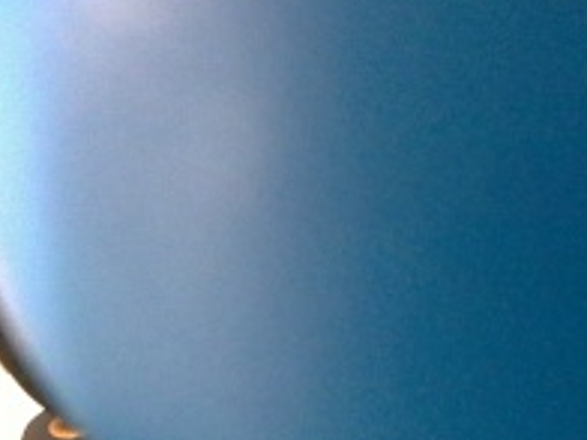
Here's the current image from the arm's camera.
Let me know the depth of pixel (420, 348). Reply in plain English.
From the viewpoint of this photo, pixel (420, 348) is 2.0 inches away.
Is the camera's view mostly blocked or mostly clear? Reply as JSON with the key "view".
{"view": "mostly blocked"}
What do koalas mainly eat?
Eucalyptus leaves
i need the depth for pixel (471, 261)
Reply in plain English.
As far as I can tell, pixel (471, 261) is 1.9 inches from the camera.
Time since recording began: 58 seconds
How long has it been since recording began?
58 seconds
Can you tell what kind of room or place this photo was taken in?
No, a blurry close-up surface fills nearly the whole view, so the setting can't be made out.
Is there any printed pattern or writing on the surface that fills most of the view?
No, it looks plain, with only a smooth change in shade and some blur.
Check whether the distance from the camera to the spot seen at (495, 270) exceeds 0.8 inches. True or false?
true
